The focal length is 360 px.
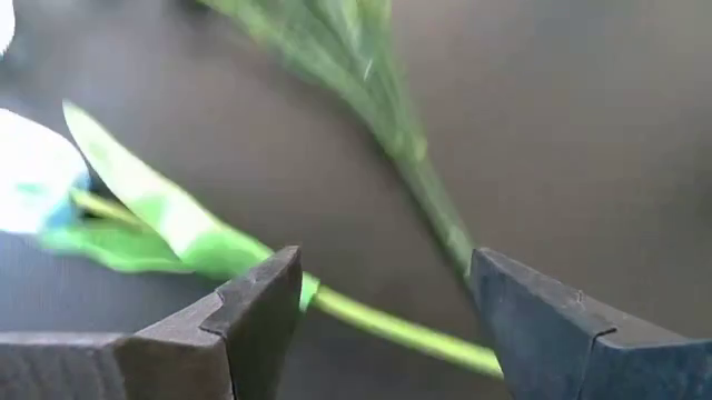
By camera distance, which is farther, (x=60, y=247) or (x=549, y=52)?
(x=549, y=52)

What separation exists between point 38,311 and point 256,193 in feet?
0.28

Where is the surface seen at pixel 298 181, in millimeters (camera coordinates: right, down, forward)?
(-25, -9, 149)

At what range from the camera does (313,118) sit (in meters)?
0.16

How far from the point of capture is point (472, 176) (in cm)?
15.8

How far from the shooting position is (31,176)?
0.397 ft

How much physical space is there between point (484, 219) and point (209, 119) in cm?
12.4

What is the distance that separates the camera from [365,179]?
152 mm

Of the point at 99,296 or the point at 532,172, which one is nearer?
the point at 99,296

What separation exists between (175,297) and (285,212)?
0.05 meters

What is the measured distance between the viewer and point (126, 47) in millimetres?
155

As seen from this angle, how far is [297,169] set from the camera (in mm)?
150

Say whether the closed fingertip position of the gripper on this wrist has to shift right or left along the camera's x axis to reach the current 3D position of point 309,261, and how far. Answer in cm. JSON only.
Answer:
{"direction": "left", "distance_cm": 2.9}

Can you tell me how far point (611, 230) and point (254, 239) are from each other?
0.15 meters

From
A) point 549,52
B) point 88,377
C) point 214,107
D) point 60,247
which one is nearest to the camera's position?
point 88,377

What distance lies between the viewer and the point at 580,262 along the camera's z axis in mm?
153

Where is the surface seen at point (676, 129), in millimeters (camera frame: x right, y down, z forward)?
(155, -36, 174)

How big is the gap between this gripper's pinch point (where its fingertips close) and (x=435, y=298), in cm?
4.4

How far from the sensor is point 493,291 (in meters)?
0.09

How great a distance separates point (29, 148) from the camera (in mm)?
125

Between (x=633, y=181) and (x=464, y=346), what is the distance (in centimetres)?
11.1

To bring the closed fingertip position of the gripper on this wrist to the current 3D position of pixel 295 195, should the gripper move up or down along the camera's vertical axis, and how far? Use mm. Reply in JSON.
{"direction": "up", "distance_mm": 22}

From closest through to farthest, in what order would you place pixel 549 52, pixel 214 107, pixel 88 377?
pixel 88 377 < pixel 214 107 < pixel 549 52

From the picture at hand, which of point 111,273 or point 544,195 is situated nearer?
point 111,273

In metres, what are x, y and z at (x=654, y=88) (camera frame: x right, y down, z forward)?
(0.148, -0.058, 0.178)

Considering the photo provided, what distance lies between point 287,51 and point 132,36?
0.07m

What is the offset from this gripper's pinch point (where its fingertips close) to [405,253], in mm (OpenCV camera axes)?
(9, 2, 37)
